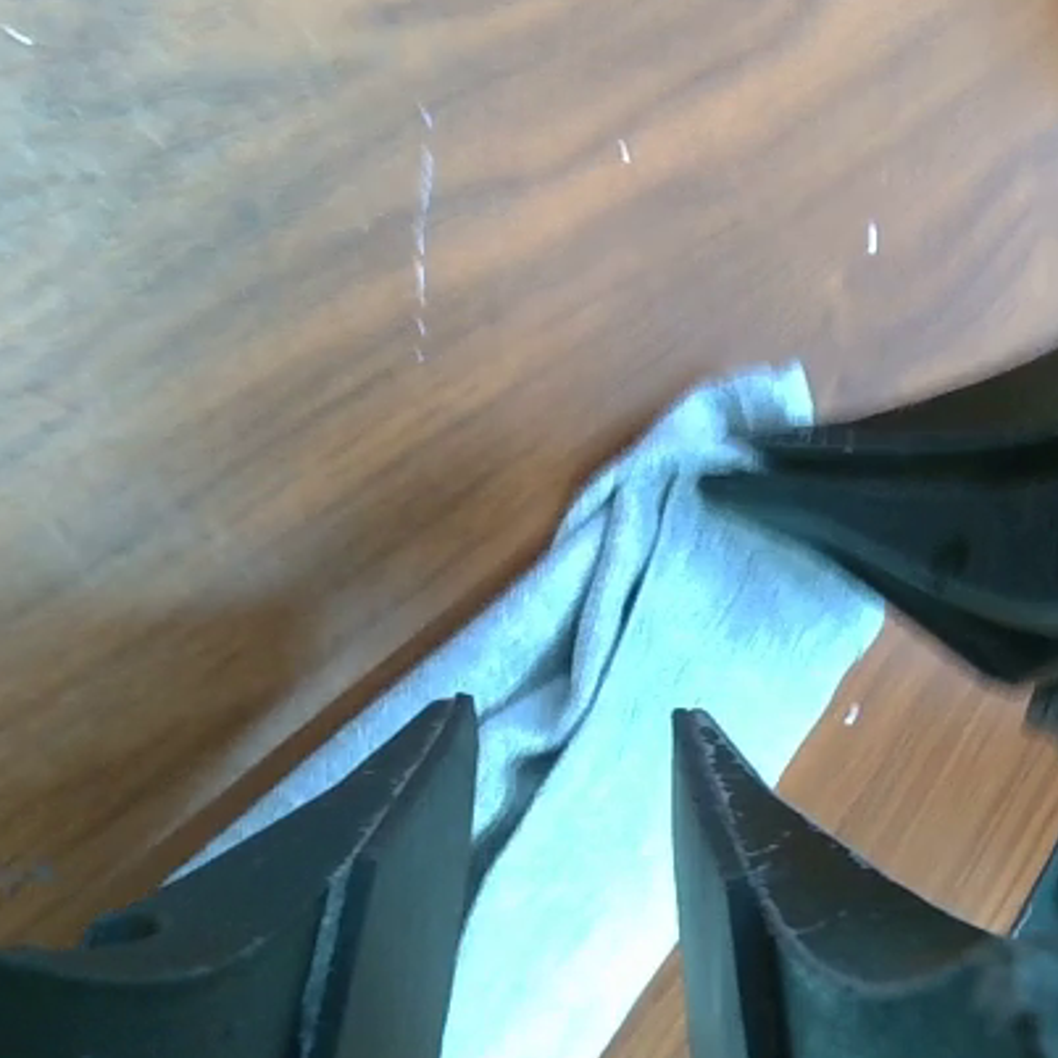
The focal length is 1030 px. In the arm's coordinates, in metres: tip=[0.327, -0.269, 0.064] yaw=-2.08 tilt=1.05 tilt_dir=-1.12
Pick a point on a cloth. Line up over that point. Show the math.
Cloth: pixel (659, 604)
Spot straight below the gripper: (373, 683)
Error right in the image ~ 0.061 m
Error up in the image ~ 0.011 m
Image right, in the arm's axes = (cos(yaw), sin(yaw)) = (cos(-2.08), sin(-2.08)) = (-0.487, -0.873)
Image up, in the arm's axes = (-sin(yaw), cos(yaw)) = (0.873, -0.487)
Move = error right * image right + error up * image up = 0.061 * (-0.487, -0.873) + 0.011 * (0.873, -0.487) = (-0.020, -0.059) m
Goal = tip + move = (0.327, -0.269) + (-0.020, -0.059) = (0.307, -0.328) m
Distance to move = sqrt((-0.020)**2 + (-0.059)**2) = 0.062 m
Lined up already (within 0.02 m)? 0.062 >= 0.02, so no
